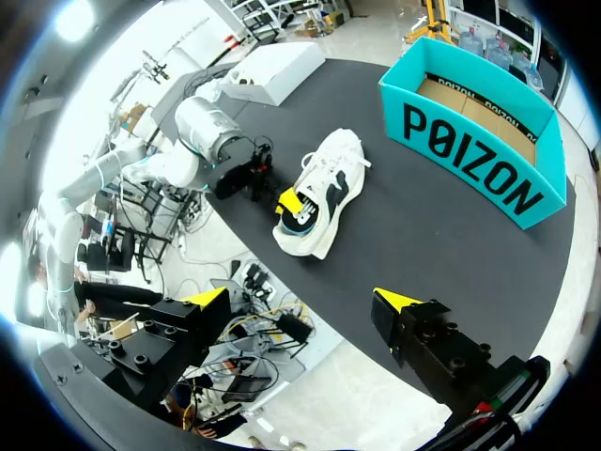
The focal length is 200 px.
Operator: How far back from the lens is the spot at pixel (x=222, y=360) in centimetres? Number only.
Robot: 80.7
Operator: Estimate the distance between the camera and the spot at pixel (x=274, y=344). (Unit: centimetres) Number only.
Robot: 100.2
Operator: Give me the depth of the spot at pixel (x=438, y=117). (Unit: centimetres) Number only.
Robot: 23.9
